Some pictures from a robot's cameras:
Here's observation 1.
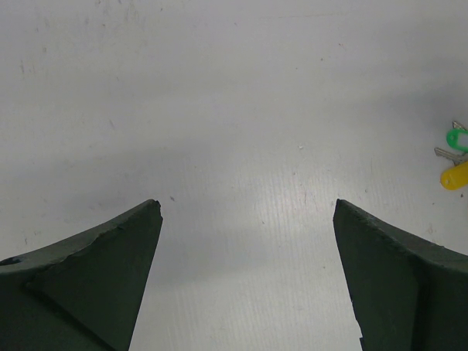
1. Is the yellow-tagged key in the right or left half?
right
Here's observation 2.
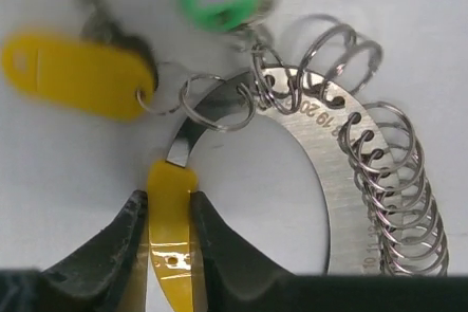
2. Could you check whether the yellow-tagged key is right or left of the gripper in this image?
left
